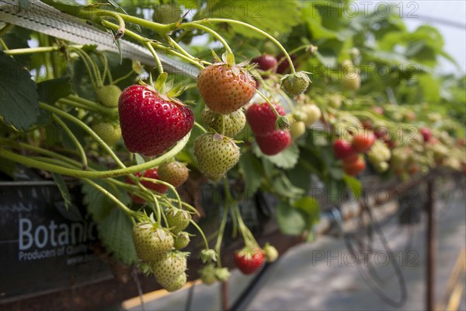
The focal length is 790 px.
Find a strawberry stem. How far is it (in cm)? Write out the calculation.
Position in the image: (253, 29)
Edge pixels: (184, 24), (295, 69)
Span in the image = √((295 − 184)² + (69 − 24)²) = 120 px
Real span ≈ 6.3 cm
Depth = focal length × real span / span in the image = 790 × 6.3 / 120 = 41.5 cm
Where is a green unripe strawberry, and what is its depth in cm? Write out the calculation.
Position in the image: (215, 155)
Edge pixels: (202, 135), (227, 171)
Span in the image = √((227 − 202)² + (171 − 135)²) = 44 px
Real span ≈ 2.5 cm
Depth = focal length × real span / span in the image = 790 × 2.5 / 44 = 44.9 cm
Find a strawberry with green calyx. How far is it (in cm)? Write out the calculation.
Position in the image: (153, 117)
Edge pixels: (140, 153), (167, 75)
Span in the image = √((167 − 140)² + (153 − 75)²) = 83 px
Real span ≈ 4.5 cm
Depth = focal length × real span / span in the image = 790 × 4.5 / 83 = 42.8 cm
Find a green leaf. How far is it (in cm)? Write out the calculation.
Position in the image: (118, 236)
Edge pixels: (110, 213), (129, 264)
Span in the image = √((129 − 110)² + (264 − 213)²) = 54 px
Real span ≈ 4.0 cm
Depth = focal length × real span / span in the image = 790 × 4.0 / 54 = 58.5 cm
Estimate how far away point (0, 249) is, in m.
0.533
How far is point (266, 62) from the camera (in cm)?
66.0
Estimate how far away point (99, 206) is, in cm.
57.7
